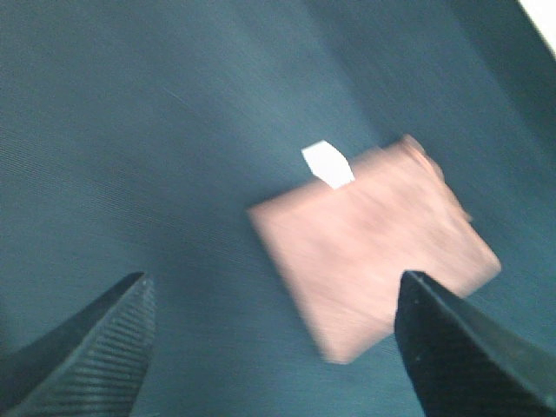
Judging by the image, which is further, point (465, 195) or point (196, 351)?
point (465, 195)

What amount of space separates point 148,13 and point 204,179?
0.599 feet

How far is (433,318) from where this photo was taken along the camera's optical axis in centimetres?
9.8

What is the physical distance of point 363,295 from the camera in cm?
41.4

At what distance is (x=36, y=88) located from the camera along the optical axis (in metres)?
0.418

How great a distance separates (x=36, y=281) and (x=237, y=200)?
0.194 m

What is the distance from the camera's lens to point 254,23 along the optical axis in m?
0.483

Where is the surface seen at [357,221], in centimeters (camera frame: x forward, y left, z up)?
(43.4, -8.2, -3.3)

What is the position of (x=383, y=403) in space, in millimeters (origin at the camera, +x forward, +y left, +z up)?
(389, -96, -192)

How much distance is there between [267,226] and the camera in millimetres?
423

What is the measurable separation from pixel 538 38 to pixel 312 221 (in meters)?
0.365

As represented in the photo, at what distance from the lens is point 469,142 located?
1.551ft

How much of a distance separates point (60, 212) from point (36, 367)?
0.368 m

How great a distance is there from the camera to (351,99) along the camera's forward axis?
0.473 m

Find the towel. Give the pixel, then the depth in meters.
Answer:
[373, 247], 0.428 meters

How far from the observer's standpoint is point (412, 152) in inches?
18.18

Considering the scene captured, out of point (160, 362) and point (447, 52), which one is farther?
point (447, 52)
